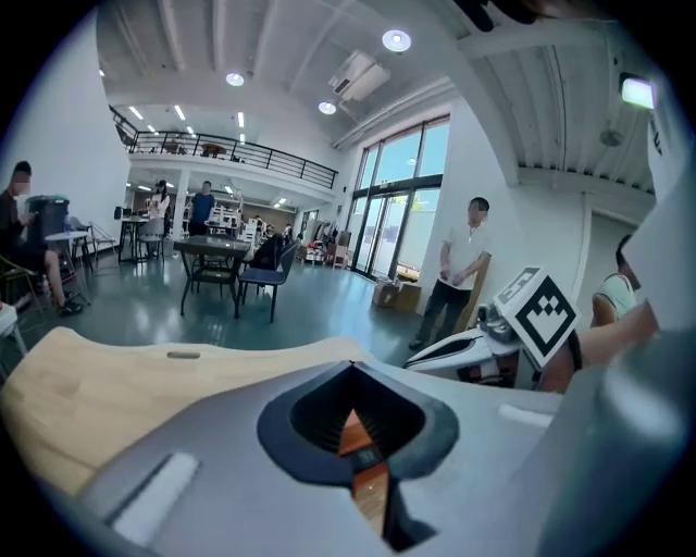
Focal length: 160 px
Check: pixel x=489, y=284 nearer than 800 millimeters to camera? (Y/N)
N
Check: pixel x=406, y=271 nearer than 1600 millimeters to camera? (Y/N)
N
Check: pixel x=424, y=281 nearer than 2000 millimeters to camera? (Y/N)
N
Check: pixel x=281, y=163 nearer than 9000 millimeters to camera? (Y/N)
Y
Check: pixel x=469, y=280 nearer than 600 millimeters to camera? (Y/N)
N
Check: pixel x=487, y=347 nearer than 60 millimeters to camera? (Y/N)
N
